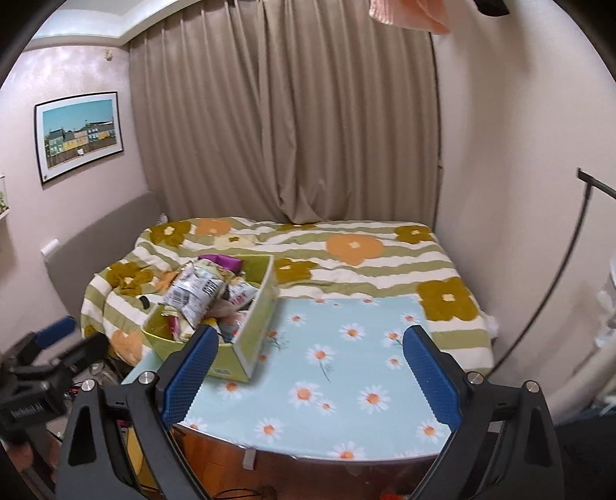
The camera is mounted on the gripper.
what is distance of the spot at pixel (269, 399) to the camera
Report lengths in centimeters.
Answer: 39.4 cm
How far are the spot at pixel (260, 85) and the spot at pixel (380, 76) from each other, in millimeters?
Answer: 748 mm
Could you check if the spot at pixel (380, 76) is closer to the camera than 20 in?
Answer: No
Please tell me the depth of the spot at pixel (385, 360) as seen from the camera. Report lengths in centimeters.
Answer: 44.4 cm
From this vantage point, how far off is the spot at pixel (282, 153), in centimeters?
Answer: 135.5 cm
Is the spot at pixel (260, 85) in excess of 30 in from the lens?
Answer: Yes
